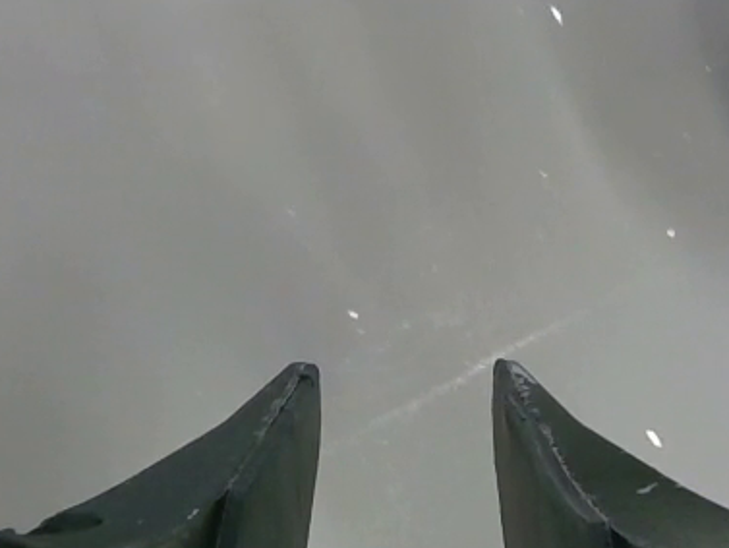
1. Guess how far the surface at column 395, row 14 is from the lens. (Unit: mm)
301 millimetres.
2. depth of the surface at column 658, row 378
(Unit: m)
0.32 metres.
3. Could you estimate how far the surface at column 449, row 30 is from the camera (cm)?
31 centimetres.
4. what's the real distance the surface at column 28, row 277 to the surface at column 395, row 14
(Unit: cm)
17 centimetres.
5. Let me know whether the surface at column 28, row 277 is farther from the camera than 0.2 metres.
Yes.
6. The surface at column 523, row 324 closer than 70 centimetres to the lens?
Yes.
